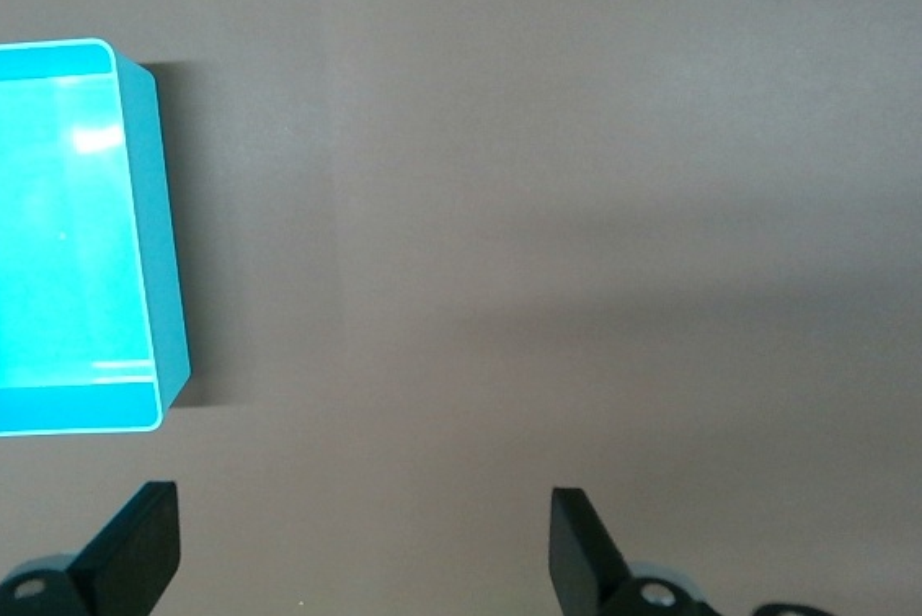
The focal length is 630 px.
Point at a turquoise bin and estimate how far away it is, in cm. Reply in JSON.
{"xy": [31, 303], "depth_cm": 62.6}
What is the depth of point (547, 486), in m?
0.653
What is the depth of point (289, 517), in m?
0.665
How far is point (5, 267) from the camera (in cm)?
62.0
